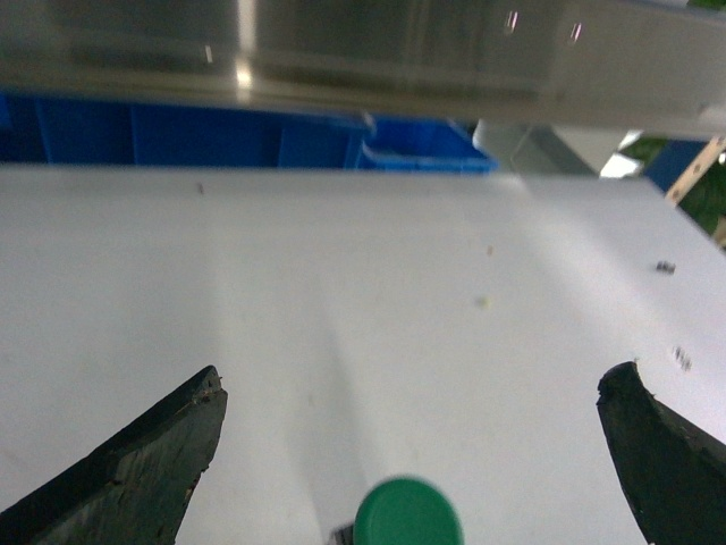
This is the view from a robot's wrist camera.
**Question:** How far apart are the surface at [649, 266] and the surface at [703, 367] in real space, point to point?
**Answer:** It comes to 12 centimetres.

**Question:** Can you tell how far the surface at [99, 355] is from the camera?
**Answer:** About 26 centimetres from the camera.

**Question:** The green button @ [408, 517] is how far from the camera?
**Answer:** Roughly 16 centimetres.

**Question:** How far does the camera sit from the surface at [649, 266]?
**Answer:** It's 44 centimetres away.

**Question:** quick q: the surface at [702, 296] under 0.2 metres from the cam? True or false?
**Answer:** false

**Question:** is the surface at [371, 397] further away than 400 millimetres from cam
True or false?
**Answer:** false

